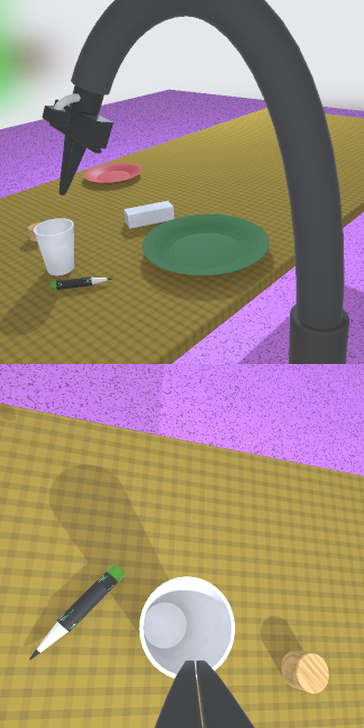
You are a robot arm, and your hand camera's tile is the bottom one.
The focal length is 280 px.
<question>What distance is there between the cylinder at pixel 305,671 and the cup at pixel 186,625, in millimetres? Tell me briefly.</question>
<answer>Roughly 135 mm in a straight line.</answer>
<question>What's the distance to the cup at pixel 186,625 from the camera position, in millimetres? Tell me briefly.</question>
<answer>Roughly 306 mm.</answer>
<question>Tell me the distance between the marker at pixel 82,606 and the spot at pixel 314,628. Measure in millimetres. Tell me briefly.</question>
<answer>About 276 mm, straight-line.</answer>
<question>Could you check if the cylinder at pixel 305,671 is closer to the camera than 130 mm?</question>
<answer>No.</answer>
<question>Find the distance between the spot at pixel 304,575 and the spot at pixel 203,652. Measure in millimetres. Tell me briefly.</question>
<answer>Close to 194 mm.</answer>
